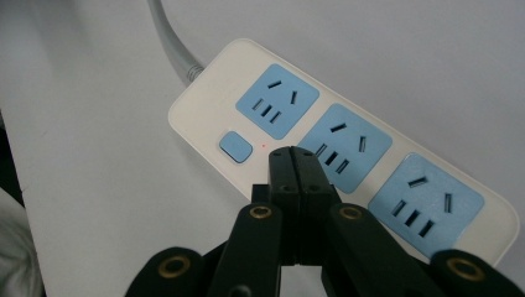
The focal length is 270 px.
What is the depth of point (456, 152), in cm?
14.1
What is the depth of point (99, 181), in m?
0.190
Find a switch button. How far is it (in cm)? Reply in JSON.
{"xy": [237, 147], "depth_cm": 14.0}
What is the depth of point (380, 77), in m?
0.164
